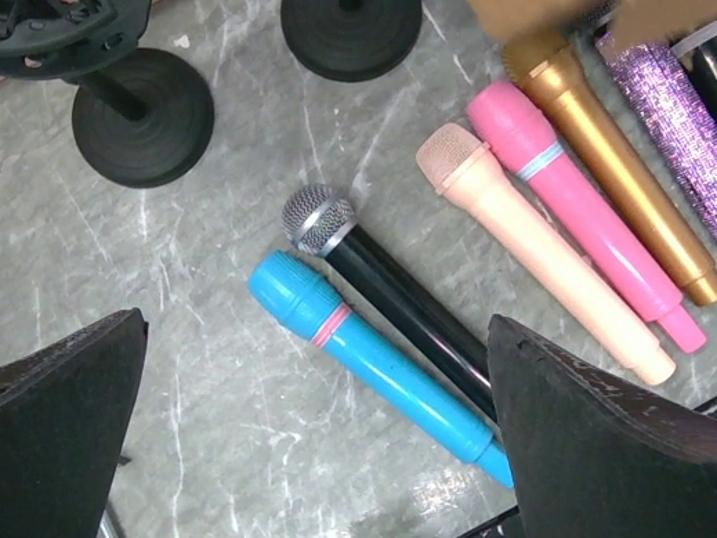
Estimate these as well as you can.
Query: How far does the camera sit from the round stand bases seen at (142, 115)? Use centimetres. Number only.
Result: 44.2
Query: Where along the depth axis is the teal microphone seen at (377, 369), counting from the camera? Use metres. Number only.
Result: 0.416
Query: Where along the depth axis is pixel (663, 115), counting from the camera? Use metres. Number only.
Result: 0.422
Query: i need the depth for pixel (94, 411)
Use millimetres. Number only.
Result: 117
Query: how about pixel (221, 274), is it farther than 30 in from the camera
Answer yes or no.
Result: no
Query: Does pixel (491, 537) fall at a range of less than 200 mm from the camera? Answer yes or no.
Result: no
